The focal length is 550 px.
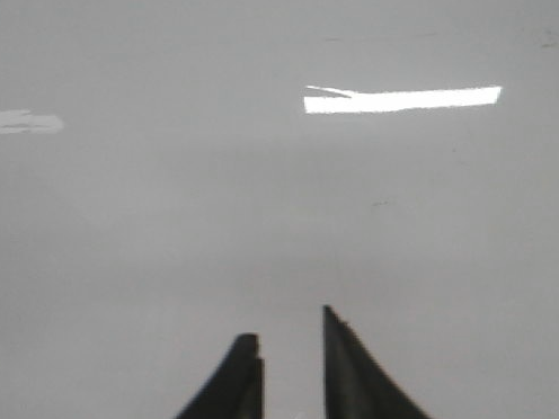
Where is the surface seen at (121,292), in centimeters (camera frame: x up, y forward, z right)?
(-5.5, 37.3, -10.6)

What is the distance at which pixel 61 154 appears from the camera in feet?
1.217

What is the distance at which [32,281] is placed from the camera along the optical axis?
384 mm

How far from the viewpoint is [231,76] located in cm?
34.2

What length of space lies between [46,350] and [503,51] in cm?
34.9

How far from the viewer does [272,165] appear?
0.343 meters

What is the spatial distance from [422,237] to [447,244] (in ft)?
0.053

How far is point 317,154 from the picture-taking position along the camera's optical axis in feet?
1.107

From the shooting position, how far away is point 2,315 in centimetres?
39.0

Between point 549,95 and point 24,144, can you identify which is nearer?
point 549,95

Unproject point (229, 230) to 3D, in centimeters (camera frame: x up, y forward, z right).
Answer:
(-1.3, 35.4, -3.2)

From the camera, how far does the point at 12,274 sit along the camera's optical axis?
386 millimetres

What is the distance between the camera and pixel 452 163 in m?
0.327

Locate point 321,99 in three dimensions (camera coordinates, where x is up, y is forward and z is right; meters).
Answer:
(0.066, 0.333, 0.025)

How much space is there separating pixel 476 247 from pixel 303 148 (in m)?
0.120

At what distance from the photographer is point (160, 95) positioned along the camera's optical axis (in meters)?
0.352

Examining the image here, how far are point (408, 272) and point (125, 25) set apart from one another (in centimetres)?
23.4

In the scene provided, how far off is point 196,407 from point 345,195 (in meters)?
0.262

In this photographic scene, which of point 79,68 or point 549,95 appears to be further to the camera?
point 79,68

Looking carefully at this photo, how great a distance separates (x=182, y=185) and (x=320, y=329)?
0.128 m
